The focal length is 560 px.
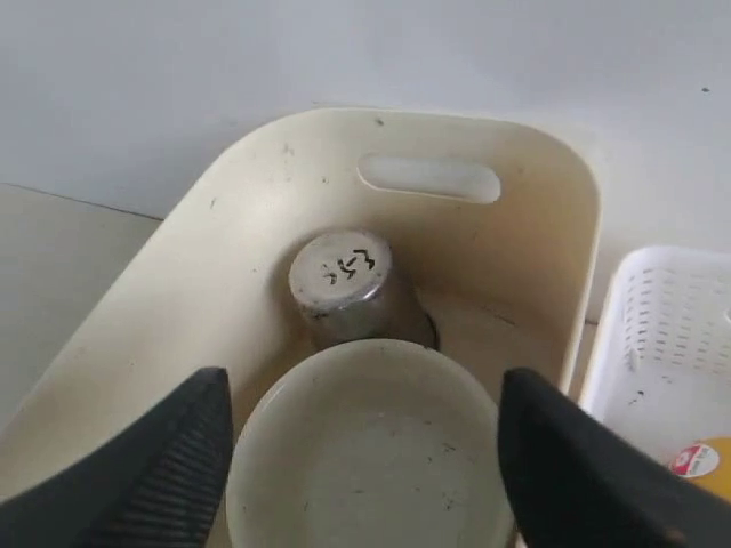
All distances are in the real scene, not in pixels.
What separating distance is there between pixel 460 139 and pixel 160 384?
177 millimetres

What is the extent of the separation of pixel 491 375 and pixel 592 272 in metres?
0.150

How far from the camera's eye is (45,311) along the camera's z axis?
1.468 ft

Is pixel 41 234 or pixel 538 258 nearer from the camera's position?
pixel 538 258

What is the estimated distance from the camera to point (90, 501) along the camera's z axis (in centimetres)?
6.9

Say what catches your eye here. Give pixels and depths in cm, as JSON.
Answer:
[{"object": "upturned steel cup", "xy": [340, 280], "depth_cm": 28.5}, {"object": "pale bowl", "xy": [371, 457], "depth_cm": 29.5}]

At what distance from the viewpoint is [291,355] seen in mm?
344

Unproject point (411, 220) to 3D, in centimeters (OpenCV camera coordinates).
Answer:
(2.7, -1.7, 31.2)

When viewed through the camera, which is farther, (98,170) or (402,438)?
(98,170)

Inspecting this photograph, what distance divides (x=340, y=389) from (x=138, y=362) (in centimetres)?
10.2

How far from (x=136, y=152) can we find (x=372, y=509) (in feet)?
0.940

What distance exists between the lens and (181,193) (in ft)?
1.398

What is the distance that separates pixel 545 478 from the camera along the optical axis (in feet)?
0.312

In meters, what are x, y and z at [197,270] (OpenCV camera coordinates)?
(-0.080, 0.009, 0.271)

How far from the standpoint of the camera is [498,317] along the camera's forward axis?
0.337 metres

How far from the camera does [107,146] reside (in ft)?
1.367

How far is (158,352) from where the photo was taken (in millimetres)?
257

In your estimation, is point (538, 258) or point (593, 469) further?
point (538, 258)
